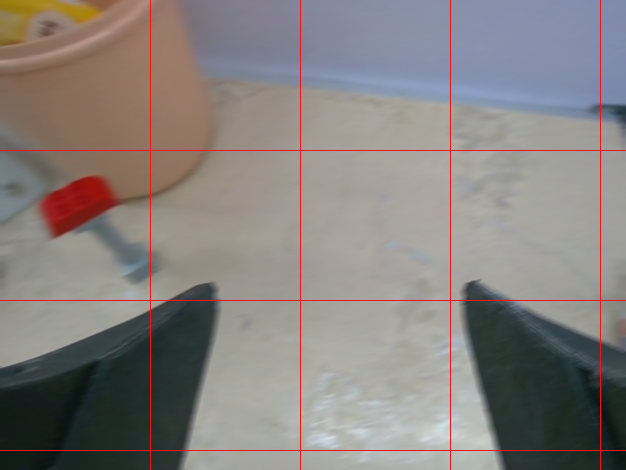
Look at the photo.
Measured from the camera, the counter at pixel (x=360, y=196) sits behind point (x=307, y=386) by 0.106 meters.
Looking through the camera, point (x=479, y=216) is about 0.531 meters away.
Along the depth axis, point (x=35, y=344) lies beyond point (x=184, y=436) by 0.365 meters.
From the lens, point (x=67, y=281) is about 0.519 meters away.
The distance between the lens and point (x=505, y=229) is 0.521 meters.
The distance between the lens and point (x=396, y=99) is 0.630 meters.
